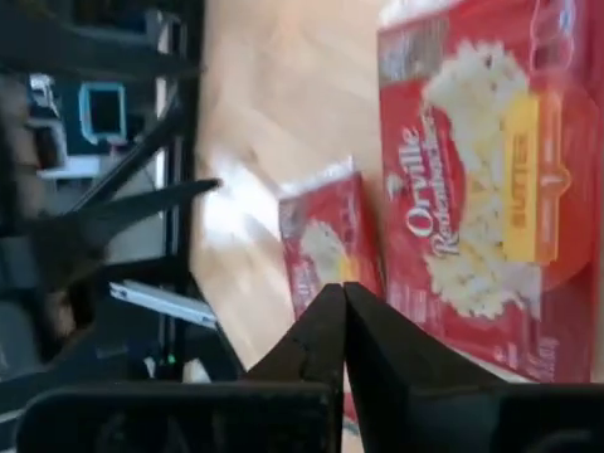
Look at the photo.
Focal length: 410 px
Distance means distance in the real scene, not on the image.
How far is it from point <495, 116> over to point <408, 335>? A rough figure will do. Roughly 13 cm.
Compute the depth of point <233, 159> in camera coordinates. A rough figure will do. Roughly 41 cm.
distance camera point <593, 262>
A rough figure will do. Roughly 14 cm.
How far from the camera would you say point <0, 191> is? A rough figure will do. Roughly 16 cm.
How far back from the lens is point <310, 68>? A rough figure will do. Roughly 28 cm.
